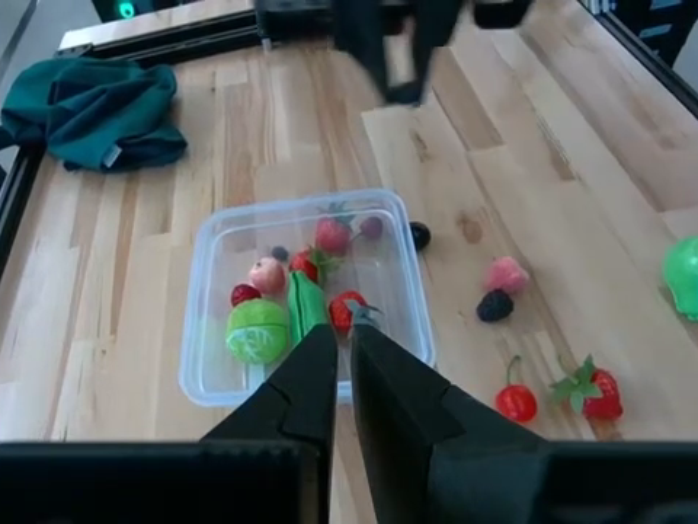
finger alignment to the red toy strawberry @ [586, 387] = Right 178 millimetres and down 130 millimetres.
